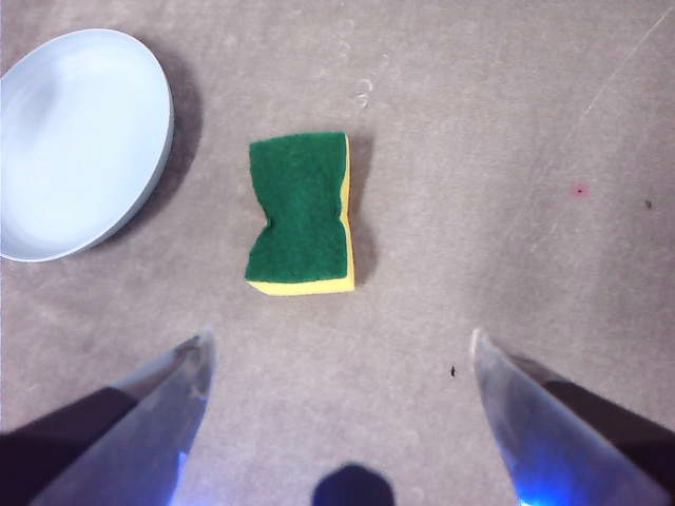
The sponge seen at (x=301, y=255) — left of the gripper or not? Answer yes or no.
yes

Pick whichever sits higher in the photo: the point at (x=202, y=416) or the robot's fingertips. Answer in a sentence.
The robot's fingertips are higher in the photo.

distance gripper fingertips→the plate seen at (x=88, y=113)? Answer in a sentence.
The Euclidean distance from the gripper fingertips to the plate seen at (x=88, y=113) is 38.1 centimeters.

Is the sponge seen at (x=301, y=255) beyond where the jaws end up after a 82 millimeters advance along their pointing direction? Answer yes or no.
yes

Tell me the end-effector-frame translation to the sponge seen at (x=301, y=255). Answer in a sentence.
The fingertips will meet the sponge seen at (x=301, y=255) after a gripper-frame move of 2.8 centimeters to the left, 3.5 centimeters down and 16.6 centimeters forward.

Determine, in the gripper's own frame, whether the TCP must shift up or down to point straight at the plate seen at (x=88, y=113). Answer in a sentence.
In the gripper's frame, the vertical direction toward the plate seen at (x=88, y=113) is up.

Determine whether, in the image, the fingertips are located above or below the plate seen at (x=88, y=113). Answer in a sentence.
The fingertips appear below the plate seen at (x=88, y=113) in the image.

